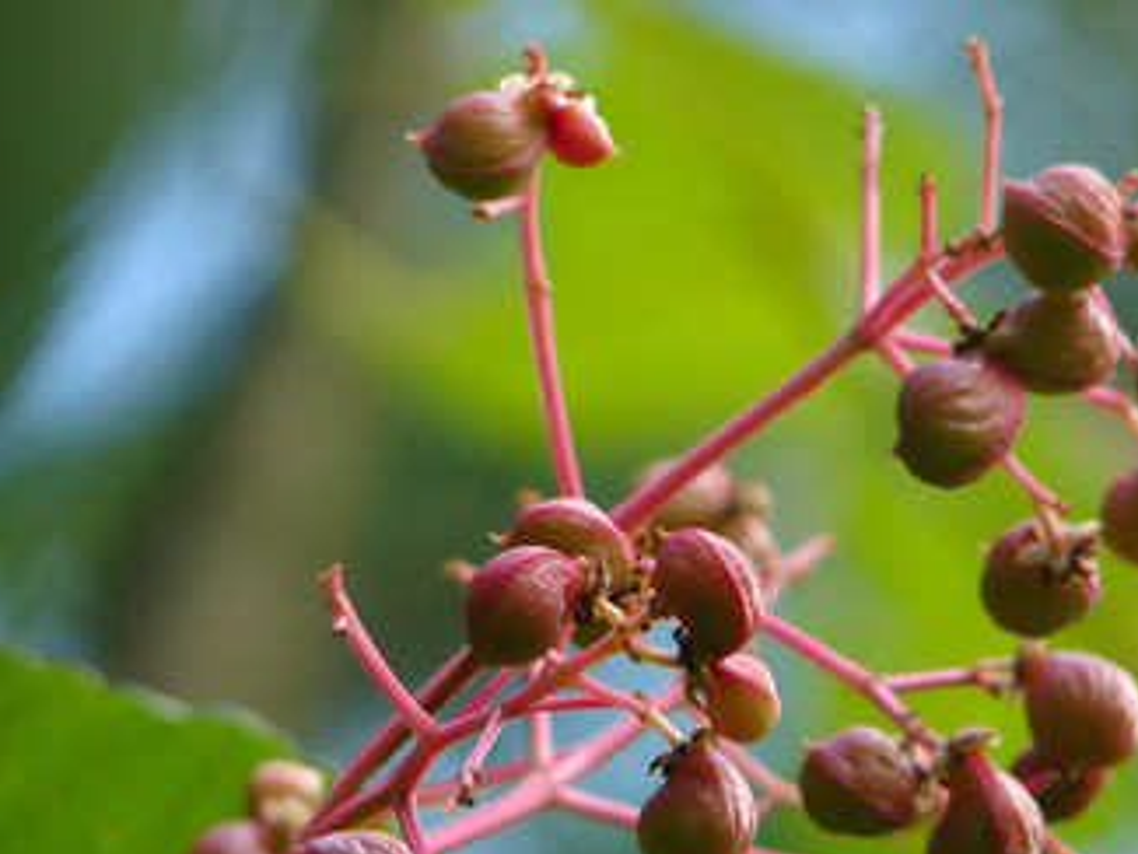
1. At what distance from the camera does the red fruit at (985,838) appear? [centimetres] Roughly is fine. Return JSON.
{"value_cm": 17}
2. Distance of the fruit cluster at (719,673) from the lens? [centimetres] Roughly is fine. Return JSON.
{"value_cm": 16}
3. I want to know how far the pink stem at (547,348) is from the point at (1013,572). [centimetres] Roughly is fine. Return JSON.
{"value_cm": 3}
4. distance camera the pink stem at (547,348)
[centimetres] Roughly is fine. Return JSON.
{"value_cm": 18}
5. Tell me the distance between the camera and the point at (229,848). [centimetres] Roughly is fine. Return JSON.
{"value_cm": 19}
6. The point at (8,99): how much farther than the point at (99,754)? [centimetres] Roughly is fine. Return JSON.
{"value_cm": 3}
